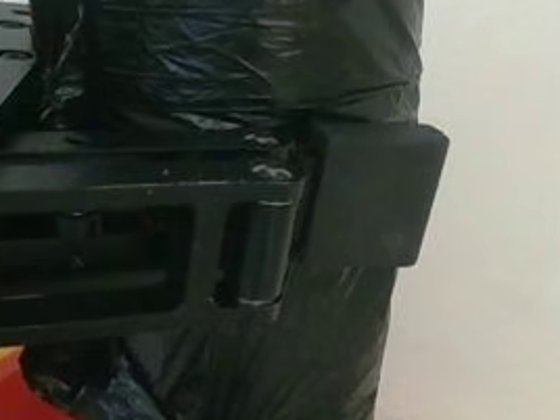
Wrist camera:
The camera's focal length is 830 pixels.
Question: What is the distance between the camera and pixel (101, 38)?
Answer: 0.113 m

Question: From where this photo was taken, how far away is pixel (247, 120)?
Answer: 0.113 m

Question: How far is pixel (558, 216) from me, looking through this camera?
Answer: 0.276 m

Question: Okay, pixel (475, 347) versus pixel (72, 57): which one's closer to the camera?
Answer: pixel (72, 57)

Question: How far is pixel (251, 387) from me, looking through this camera?
Answer: 0.126 m

Question: Give me the depth of pixel (201, 53).
Answer: 0.110 m

Question: What distance is there between pixel (247, 120) and pixel (558, 216)?
Answer: 0.187 m

